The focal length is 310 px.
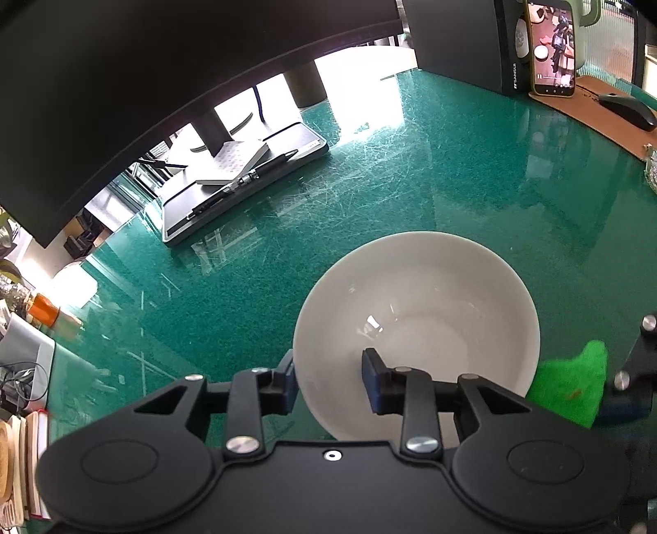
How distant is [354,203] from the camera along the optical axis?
10.46 inches

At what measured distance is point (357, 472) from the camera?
5.2 cm

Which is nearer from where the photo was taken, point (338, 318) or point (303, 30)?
point (338, 318)

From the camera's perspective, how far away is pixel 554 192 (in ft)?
0.682

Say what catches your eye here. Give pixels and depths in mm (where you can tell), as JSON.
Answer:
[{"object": "cloth", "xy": [571, 386], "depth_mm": 128}, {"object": "keyboard tray", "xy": [231, 199], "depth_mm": 315}, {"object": "mouse", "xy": [626, 109]}, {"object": "white bowl", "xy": [415, 325], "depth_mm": 158}, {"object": "lit phone", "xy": [552, 45]}, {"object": "large dark monitor", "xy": [144, 62], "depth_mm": 197}]

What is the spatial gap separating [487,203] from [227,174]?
0.283 metres

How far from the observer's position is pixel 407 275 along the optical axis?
0.160 m

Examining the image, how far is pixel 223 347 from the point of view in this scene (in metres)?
0.219

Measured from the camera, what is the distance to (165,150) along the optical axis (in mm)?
2327

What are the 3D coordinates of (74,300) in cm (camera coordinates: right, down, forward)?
(-41.1, 2.6, 35.4)

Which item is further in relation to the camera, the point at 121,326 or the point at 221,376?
the point at 121,326

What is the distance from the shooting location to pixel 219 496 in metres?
0.044

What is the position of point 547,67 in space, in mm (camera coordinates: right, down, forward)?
(292, -296, 257)

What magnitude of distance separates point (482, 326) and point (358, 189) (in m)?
0.183

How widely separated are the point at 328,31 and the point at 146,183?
6.972ft

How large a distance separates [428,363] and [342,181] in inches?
8.05

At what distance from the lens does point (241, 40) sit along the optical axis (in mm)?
227

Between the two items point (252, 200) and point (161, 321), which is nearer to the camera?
point (161, 321)
